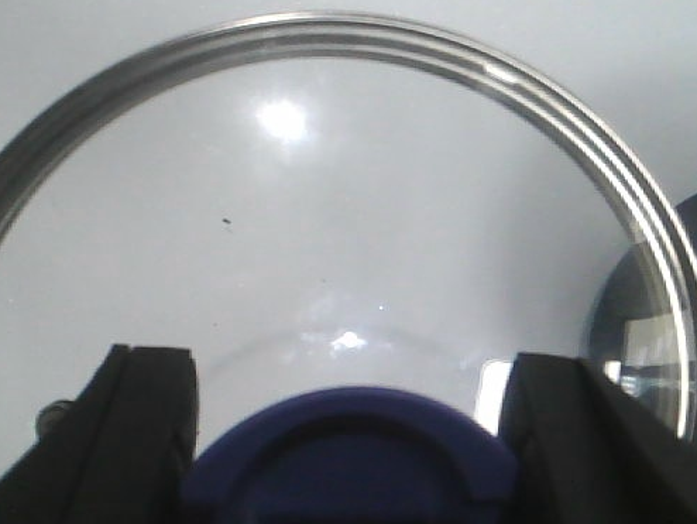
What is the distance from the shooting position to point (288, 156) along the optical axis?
0.289 metres

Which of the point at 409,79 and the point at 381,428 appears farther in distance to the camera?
the point at 409,79

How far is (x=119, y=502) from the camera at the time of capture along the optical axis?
0.258 ft

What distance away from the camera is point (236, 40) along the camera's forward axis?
0.156 metres

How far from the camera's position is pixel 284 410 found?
95 millimetres

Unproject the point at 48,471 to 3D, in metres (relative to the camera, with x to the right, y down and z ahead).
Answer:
(-0.035, 0.024, 0.081)

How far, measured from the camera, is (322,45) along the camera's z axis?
0.525 feet

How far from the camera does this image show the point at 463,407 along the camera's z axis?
0.305m

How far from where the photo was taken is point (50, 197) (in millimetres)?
284

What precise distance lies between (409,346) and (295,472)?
209 mm

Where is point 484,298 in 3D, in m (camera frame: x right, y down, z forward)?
(0.059, 0.016, 0.301)

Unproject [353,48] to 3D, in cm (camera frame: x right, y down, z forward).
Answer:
(0.1, -5.0, 16.1)

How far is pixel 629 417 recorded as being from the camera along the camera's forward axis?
91 millimetres

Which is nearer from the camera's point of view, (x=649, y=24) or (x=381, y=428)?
(x=381, y=428)

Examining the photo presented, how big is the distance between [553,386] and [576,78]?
0.735 feet

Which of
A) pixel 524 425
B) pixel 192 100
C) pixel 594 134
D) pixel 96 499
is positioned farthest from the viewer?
pixel 192 100

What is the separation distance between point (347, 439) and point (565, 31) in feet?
0.816

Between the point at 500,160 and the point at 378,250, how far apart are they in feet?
0.213

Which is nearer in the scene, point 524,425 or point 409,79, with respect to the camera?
point 524,425

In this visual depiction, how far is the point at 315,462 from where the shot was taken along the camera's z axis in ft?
0.311

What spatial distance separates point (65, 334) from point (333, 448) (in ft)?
0.740

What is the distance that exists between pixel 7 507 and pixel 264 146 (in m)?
0.226

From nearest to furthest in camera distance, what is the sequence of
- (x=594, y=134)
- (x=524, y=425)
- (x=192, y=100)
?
(x=524, y=425)
(x=594, y=134)
(x=192, y=100)
